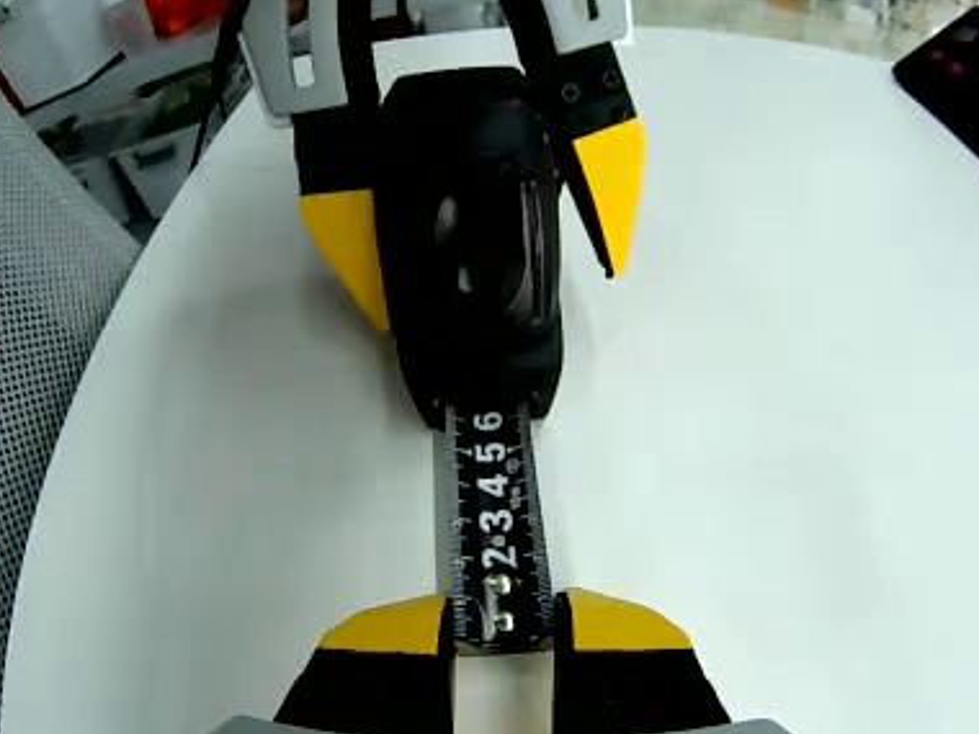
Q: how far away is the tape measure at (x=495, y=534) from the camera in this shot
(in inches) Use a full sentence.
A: The camera is separated from the tape measure at (x=495, y=534) by 5.0 in.
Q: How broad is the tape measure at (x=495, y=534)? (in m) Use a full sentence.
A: The tape measure at (x=495, y=534) is roughly 0.023 m across.
